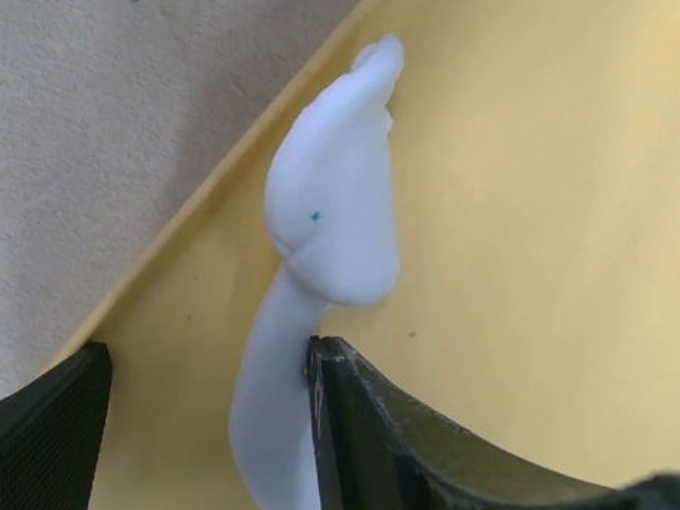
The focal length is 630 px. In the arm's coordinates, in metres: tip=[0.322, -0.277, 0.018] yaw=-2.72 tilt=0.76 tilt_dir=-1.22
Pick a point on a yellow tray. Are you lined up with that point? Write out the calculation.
Yellow tray: at (617, 319)
Spot straight below the gripper: (214, 340)
Error right in the image: about 0.109 m
Error up in the image: about 0.003 m
Image right, in the arm's axes = (cos(yaw), sin(yaw)) = (cos(-2.72), sin(-2.72)) = (-0.912, -0.409)
Image up, in the arm's axes = (-sin(yaw), cos(yaw)) = (0.409, -0.912)
Move = error right * image right + error up * image up = 0.109 * (-0.912, -0.409) + 0.003 * (0.409, -0.912) = (-0.098, -0.047) m
New position = tip + move = (0.322, -0.277) + (-0.098, -0.047) = (0.224, -0.324) m
Length of the move = sqrt((-0.098)^2 + (-0.047)^2) = 0.109 m
Lined up (within 0.02 m)? 0.109 >= 0.02, so no
